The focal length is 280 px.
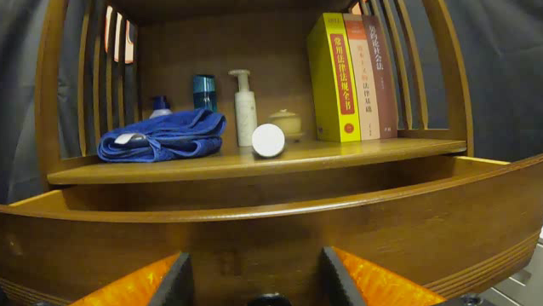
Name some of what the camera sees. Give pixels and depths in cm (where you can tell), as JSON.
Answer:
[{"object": "white pump bottle", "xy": [244, 106], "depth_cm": 63.9}, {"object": "wooden cabinet", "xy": [60, 51]}, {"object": "drawer", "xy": [256, 230], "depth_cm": 15.3}, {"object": "countertop", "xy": [367, 152], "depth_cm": 33.5}, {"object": "small lidded jar", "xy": [287, 124]}, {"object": "teal cup", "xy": [204, 90], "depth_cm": 62.2}]

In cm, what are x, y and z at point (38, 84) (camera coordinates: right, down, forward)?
(-32.8, -11.0, 28.1)

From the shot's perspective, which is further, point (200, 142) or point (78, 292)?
point (200, 142)

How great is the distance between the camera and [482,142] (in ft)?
3.809

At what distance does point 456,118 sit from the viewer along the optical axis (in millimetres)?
338

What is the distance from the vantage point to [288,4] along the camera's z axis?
640mm

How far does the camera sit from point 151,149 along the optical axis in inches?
15.65

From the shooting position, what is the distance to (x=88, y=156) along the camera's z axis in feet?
1.327

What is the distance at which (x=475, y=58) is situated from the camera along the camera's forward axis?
114.2cm

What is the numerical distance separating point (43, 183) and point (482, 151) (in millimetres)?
1672

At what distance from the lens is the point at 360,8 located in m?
0.602

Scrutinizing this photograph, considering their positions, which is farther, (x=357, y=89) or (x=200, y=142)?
(x=357, y=89)

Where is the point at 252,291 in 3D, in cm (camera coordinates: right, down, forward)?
(-1.1, 9.9, 15.3)

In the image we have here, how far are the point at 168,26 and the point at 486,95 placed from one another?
1492 mm

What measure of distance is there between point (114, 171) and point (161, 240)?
225mm

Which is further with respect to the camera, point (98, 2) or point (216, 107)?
point (216, 107)

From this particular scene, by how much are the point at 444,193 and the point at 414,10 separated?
1.163 metres

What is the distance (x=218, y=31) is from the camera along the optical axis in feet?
2.188
